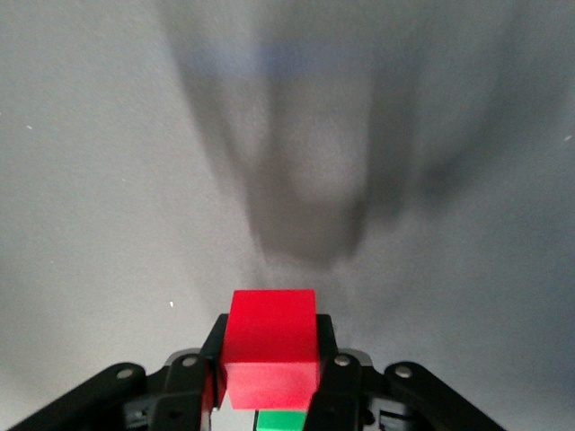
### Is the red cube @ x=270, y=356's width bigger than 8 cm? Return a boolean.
false

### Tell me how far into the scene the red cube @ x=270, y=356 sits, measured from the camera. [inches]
approx. 4.8 in

